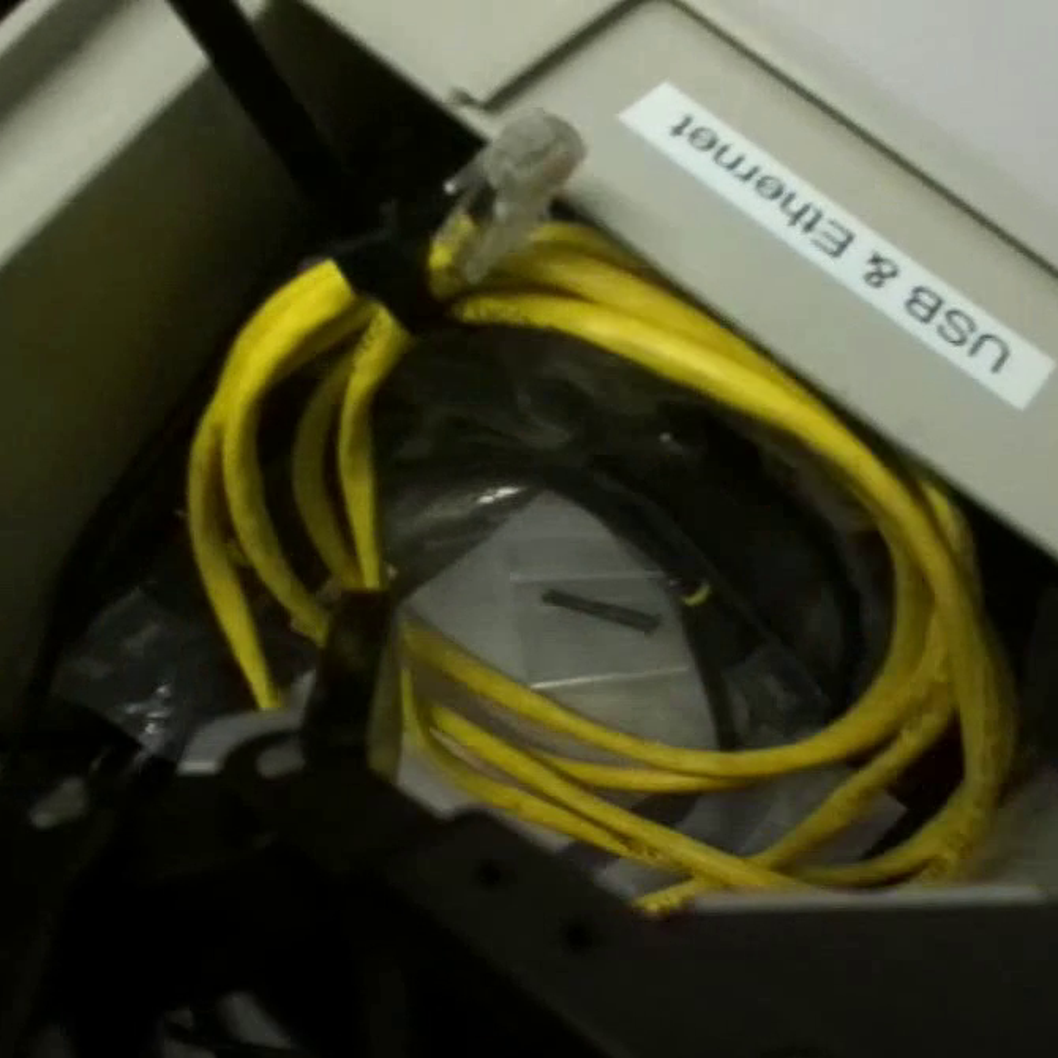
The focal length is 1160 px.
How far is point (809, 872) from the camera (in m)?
0.24
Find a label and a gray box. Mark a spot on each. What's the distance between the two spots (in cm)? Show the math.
Label: at (842, 245), depth ≈ 16.3 cm
Gray box: at (1035, 474), depth ≈ 15.7 cm
Offset in the image plane ≈ 4.1 cm
Depth offset = 16.3 − 15.7 = 0.6 cm
Distance = √(offset in the image plane² + depth offset²) = √(4.1² + 0.6²) = 4.1 cm
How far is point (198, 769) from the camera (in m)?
0.12
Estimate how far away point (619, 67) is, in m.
0.17
